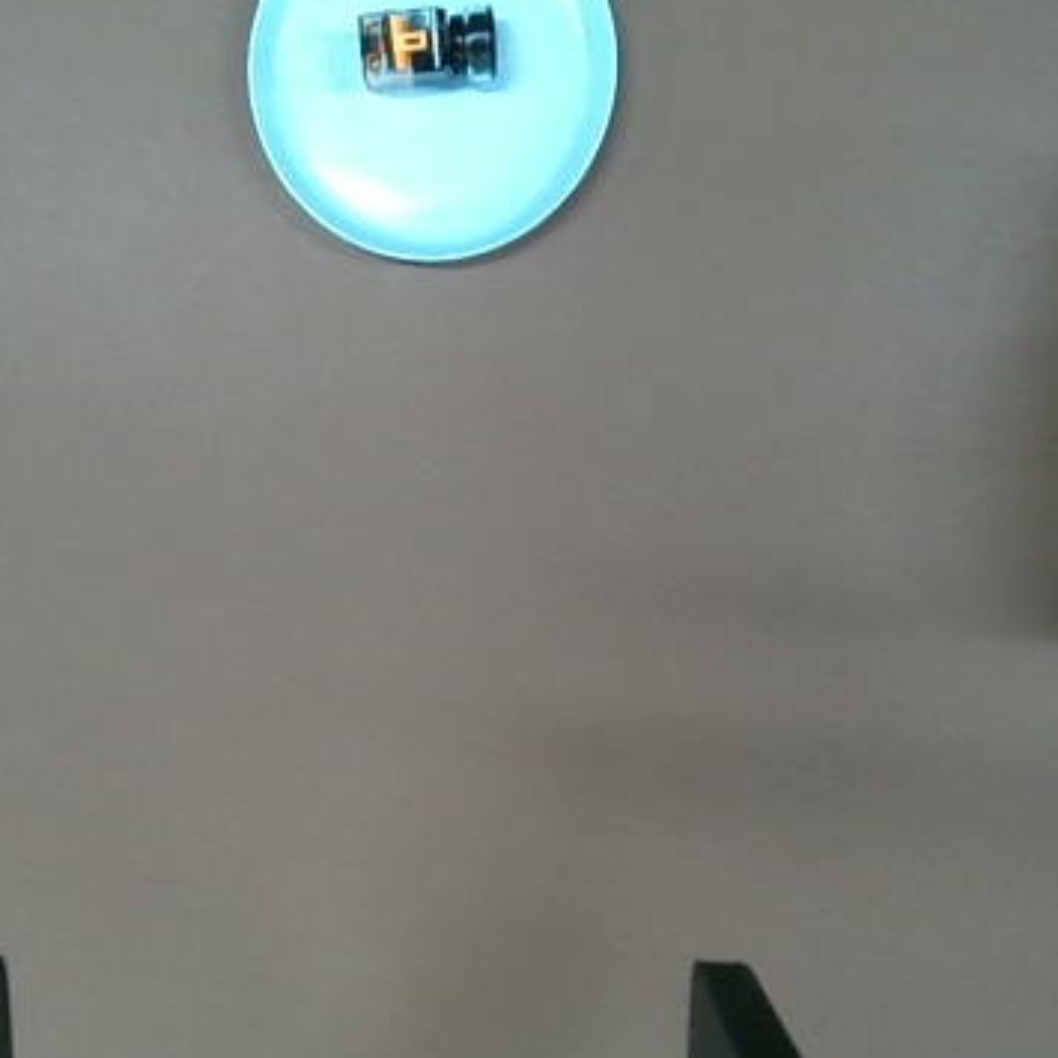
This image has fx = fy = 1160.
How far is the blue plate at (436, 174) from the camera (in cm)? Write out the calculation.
Actual span ≈ 18.4 cm
Edge pixels: (248, 67), (615, 67)
Apparent span = 615 - 248 = 367 px
Depth = focal length · actual span / apparent span = 1160 · 18.4 / 367 = 58.2 cm
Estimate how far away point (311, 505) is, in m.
0.641
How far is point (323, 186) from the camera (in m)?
0.598
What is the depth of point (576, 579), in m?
0.641
